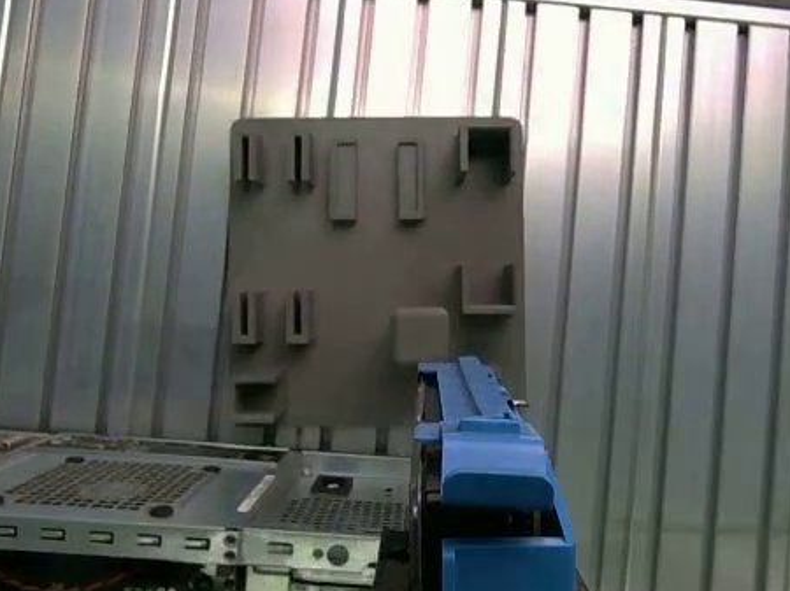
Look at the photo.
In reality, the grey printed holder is 8.2 inches wide.
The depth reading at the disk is 4.3 inches.
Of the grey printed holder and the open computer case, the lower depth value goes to the open computer case.
